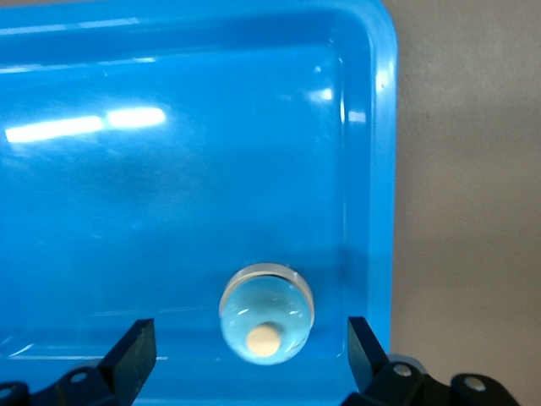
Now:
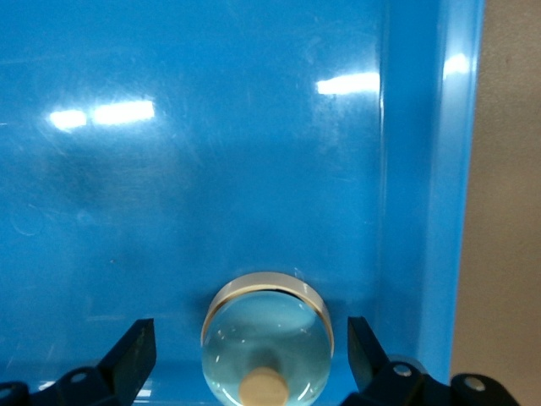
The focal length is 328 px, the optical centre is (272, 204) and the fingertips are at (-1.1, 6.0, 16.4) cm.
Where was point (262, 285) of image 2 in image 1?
[263, 271]
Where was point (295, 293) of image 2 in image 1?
[286, 277]
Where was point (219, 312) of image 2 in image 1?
[233, 291]
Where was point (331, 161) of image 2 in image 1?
[309, 165]
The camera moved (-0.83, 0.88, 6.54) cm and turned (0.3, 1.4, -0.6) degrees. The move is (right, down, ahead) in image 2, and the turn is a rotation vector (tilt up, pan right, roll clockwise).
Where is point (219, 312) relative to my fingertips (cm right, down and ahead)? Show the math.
In image 1: (233, 291)
Lens distortion: small
Corrected for the turn = (233, 291) rotated by (-0.3, -1.4, 0.6) degrees = (224, 293)
Parallax in y = 293 − 312 = -19 px
Pixels from centre = 293 − 204 = 89 px
Depth = (focal length × move down − pixels from centre × move ahead) ÷ parallax = (328 × 0.88 − 89 × 6.54) ÷ (-19) = (288.64 − 582.06) ÷ (-19) = -293.42 ÷ (-19) = 15.4 cm
Right of the camera = (x − centre x) × depth ÷ focal length = (219 − 272) × 15.4 ÷ 328 = -2.5 cm
Down from the camera = (y − centre y) × depth ÷ focal length = (312 − 204) × 15.4 ÷ 328 = 5.1 cm
Offset = (right, down, depth) − fingertips = (-2.5, 5.1, 15.4) − (-1.1, 6.0, 16.4) = (-1.4, -0.9, -1.0) cm
If I closed now, would that point be between the fingertips? yes
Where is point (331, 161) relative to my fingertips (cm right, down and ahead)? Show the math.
In image 1: (309, 165)
Lens distortion: small
Corrected for the turn = (309, 165) rotated by (-0.3, -1.4, 0.6) degrees = (301, 167)
Parallax in x = 301 − 331 = -30 px
Pixels from centre = 301 − 272 = 29 px
Depth = (focal length × move right − pixels from centre × move ahead) ÷ parallax = (328 × (-0.83) − 29 × 6.54) ÷ (-30) = (-272.24 − 189.66) ÷ (-30) = -461.9 ÷ (-30) = 15.4 cm
Right of the camera = (x − centre x) × depth ÷ focal length = (331 − 272) × 15.4 ÷ 328 = 2.8 cm
Down from the camera = (y − centre y) × depth ÷ focal length = (161 − 204) × 15.4 ÷ 328 = -2.0 cm
Offset = (right, down, depth) − fingertips = (2.8, -2.0, 15.4) − (-1.1, 6.0, 16.4) = (3.9, -8.0, -1.0) cm
If I closed now, would that point be between the fingertips? no
